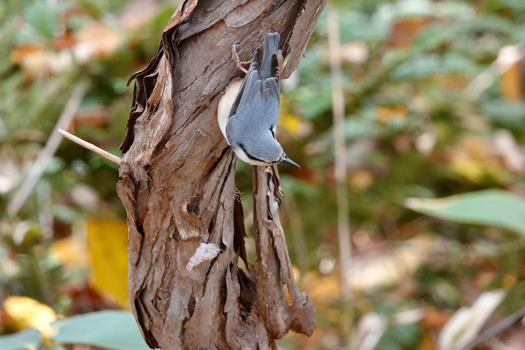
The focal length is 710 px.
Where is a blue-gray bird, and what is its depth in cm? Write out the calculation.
Pixel: (255, 108)
Opposite edges: (251, 163), (266, 35)
Size in the image = sqrt((266 - 251)^2 + (163 - 35)^2) = 129 px
Real size: about 10.4 cm
Depth = focal length * real size / size in the image = 710 * 10.4 / 129 = 57.2 cm
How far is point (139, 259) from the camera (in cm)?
58.5
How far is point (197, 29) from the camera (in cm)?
54.5
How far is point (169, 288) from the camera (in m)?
0.58
